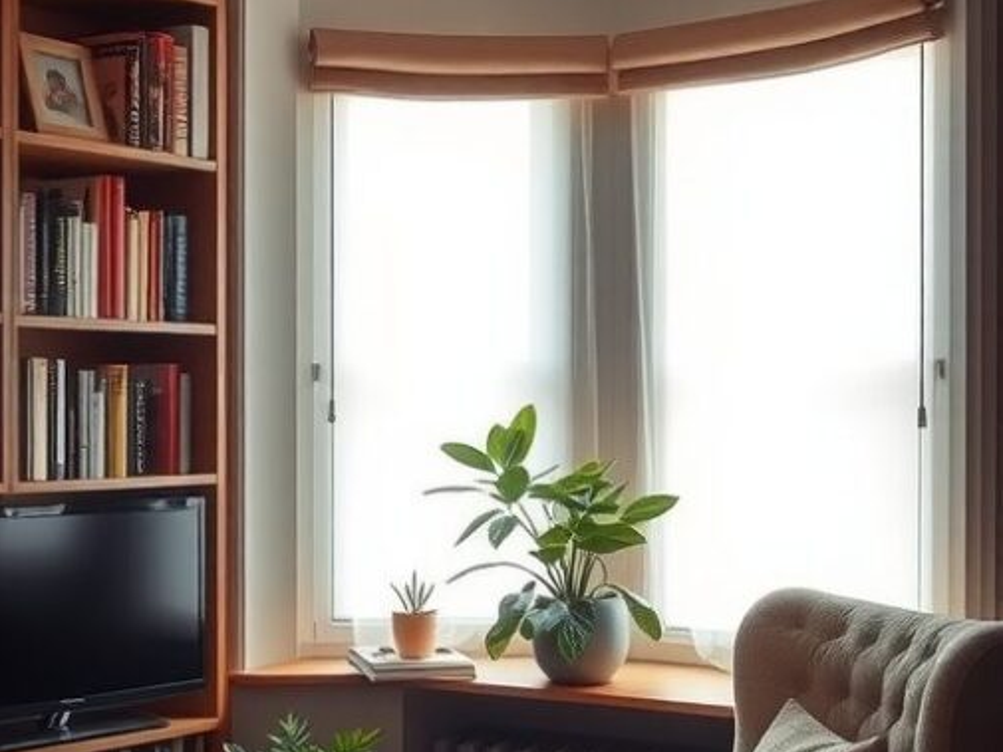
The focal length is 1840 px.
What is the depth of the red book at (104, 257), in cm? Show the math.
Opposite edges: (103, 177), (108, 318)
True size ≈ 30.1 cm
Apparent size = √((108 - 103)² + (318 - 177)²) = 141 px
Depth = focal length · true size / apparent size = 1840 · 30.1 / 141 = 392.8 cm
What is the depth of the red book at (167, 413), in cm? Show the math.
Opposite edges: (167, 363), (167, 476)
True size ≈ 24.9 cm
Apparent size = 476 - 363 = 113 px
Depth = focal length · true size / apparent size = 1840 · 24.9 / 113 = 405.5 cm
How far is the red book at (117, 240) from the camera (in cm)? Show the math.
Opposite edges: (118, 177), (117, 318)
True size ≈ 30.3 cm
Apparent size = √((118 - 117)² + (318 - 177)²) = 141 px
Depth = focal length · true size / apparent size = 1840 · 30.3 / 141 = 395.4 cm
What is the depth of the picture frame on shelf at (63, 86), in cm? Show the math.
Opposite edges: (22, 34), (105, 140)
True size ≈ 28.5 cm
Apparent size = √((105 - 22)² + (140 - 34)²) = 135 px
Depth = focal length · true size / apparent size = 1840 · 28.5 / 135 = 388.4 cm
